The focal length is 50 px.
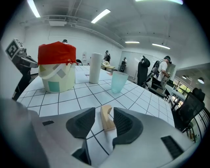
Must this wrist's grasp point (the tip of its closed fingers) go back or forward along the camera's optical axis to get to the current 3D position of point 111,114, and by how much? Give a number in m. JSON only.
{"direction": "forward", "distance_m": 0.032}

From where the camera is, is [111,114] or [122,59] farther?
[122,59]

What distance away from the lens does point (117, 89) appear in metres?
0.242

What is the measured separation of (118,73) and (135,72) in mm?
4687

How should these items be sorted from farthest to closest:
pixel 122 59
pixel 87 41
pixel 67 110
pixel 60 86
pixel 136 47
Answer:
pixel 122 59
pixel 136 47
pixel 87 41
pixel 60 86
pixel 67 110

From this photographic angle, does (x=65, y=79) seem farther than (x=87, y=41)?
No

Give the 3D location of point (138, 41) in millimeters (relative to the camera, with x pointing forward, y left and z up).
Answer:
(2609, -2513, 3054)

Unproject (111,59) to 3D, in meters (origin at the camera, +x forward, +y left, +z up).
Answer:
(4.666, -0.763, 2.380)

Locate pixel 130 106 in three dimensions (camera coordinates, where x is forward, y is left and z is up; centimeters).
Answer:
(17.6, -10.5, -9.7)

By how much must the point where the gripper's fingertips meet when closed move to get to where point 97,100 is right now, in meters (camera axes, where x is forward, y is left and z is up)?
(0.076, 0.020, -0.015)

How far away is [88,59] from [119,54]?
146.33 inches

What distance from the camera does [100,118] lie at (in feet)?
0.397

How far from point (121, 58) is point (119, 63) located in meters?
0.623

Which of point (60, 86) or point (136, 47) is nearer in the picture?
point (60, 86)

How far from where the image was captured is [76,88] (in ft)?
0.726

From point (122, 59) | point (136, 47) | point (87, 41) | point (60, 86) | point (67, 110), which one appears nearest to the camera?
point (67, 110)

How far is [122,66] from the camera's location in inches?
162.41

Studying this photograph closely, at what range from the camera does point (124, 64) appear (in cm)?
404.2

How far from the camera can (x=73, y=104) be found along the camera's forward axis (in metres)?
0.142

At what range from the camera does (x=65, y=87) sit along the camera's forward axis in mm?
181

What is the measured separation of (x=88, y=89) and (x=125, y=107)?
187 millimetres

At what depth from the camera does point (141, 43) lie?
3.111 m

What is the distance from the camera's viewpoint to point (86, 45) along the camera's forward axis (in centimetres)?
291.3

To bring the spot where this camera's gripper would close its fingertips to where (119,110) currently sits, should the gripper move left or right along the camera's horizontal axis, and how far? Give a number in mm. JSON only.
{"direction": "right", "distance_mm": 35}

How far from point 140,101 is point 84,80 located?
1.162ft

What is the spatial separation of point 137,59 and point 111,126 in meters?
5.345

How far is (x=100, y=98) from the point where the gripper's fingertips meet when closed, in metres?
0.091
